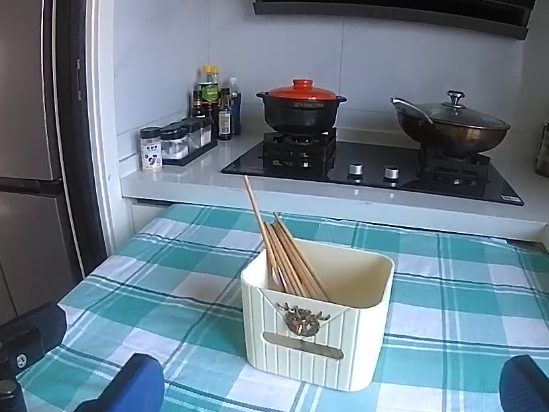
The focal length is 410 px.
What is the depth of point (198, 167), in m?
1.027
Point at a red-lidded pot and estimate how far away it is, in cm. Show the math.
Location: (302, 107)
Opposite edges: (264, 106), (337, 106)
Apparent size = 337 − 264 = 73 px
Physical size ≈ 20.2 cm
Distance from the camera = focal length × physical size / apparent size = 410 × 20.2 / 73 = 113.5 cm
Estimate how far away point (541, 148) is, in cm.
120.2
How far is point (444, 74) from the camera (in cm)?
125.5
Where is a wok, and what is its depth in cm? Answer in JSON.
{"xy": [449, 128], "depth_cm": 94.9}
